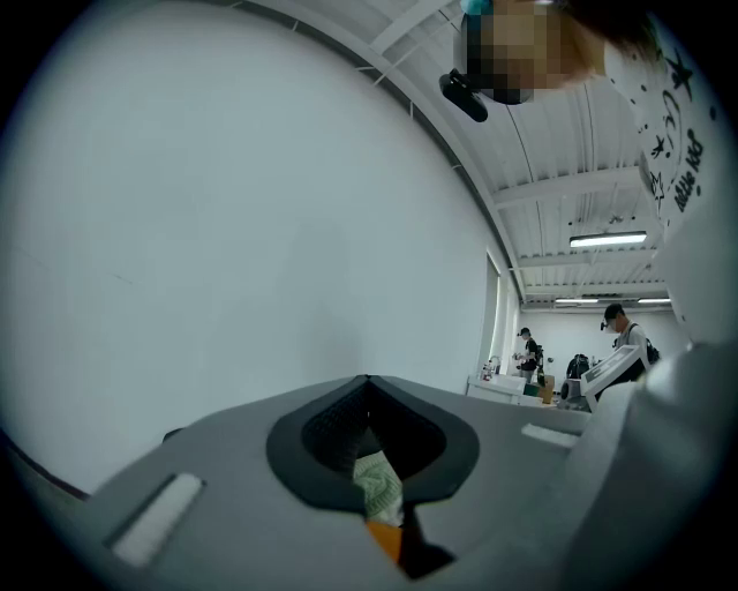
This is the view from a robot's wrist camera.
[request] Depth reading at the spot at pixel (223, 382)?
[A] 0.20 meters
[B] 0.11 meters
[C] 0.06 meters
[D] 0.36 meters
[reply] D
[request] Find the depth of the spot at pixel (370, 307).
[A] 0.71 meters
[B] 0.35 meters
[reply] A
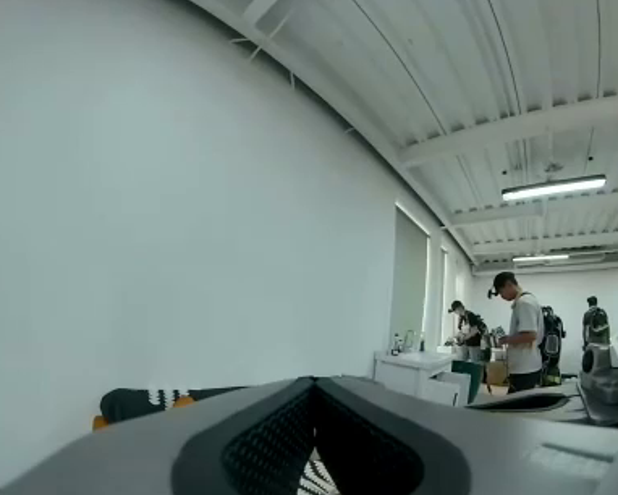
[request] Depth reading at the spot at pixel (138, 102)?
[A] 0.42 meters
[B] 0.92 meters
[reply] B
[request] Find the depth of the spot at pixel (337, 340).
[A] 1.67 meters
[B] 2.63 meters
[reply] A
